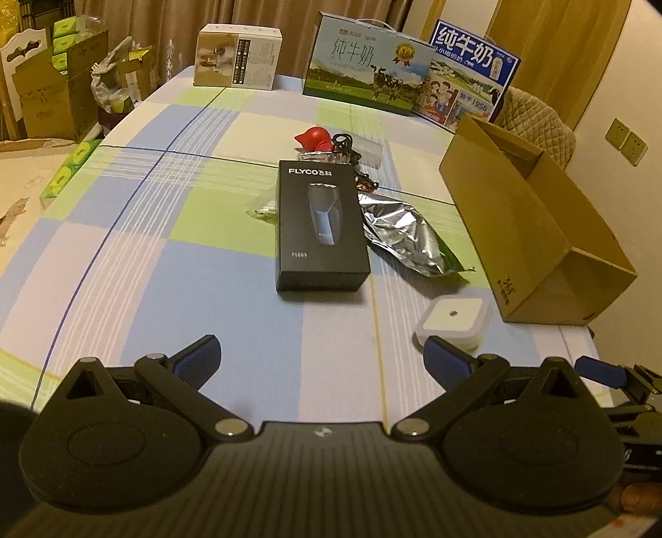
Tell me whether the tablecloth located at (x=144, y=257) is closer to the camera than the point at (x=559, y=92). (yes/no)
yes
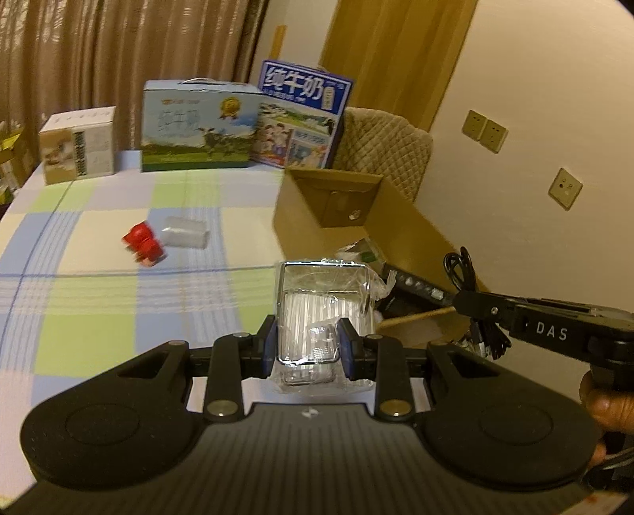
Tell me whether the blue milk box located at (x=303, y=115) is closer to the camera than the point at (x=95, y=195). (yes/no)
no
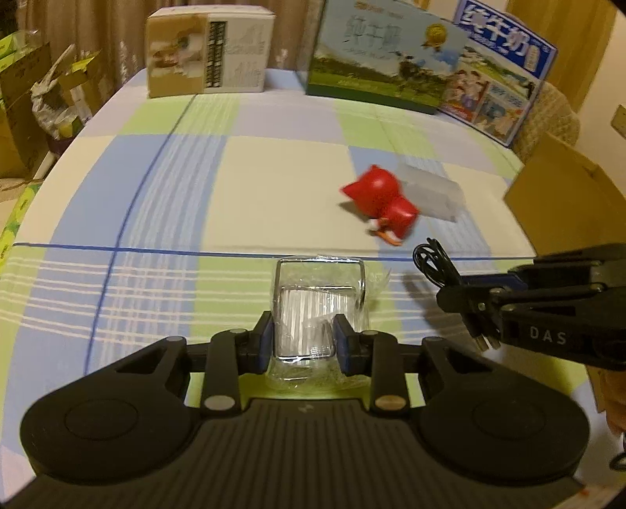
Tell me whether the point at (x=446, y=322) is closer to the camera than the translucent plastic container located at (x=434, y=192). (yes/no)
yes
